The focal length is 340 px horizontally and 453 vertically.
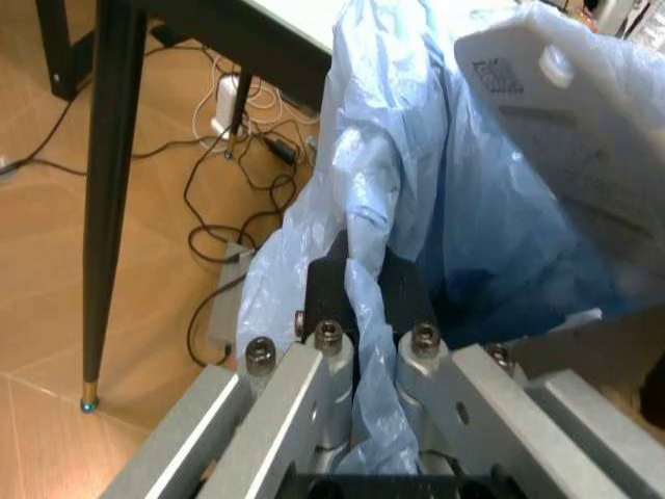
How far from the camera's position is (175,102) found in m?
1.27

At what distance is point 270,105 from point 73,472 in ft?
3.90

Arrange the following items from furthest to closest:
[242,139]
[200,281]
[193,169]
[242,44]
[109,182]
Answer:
[242,139], [193,169], [200,281], [109,182], [242,44]

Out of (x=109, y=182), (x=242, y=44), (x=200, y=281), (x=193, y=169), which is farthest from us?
(x=193, y=169)

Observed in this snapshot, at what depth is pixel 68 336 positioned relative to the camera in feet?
2.48

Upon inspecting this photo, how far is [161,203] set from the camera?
102.7cm

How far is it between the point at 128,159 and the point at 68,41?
35.13 inches

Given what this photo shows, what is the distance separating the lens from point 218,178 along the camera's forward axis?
1164 mm

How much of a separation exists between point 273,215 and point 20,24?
1.02 m

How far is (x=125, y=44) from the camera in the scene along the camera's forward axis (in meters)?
0.33

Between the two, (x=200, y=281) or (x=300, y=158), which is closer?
(x=200, y=281)

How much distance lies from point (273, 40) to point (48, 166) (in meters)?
1.04

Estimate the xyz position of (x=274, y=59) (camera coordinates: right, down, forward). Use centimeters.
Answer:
(-4.0, -10.6, 24.8)

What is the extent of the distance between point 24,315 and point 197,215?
17.80 inches

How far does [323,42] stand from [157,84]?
129.3 centimetres

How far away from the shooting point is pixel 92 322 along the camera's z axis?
0.56 metres

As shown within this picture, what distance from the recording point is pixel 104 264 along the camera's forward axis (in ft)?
1.62

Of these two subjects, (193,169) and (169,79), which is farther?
(169,79)

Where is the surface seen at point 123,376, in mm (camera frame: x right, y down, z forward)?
(-467, 213, 758)

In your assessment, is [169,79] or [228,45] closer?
[228,45]

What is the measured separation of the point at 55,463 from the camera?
0.64 metres

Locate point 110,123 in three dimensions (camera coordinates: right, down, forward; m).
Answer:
(-0.249, -0.110, 0.380)

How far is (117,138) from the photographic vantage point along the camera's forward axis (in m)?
0.39
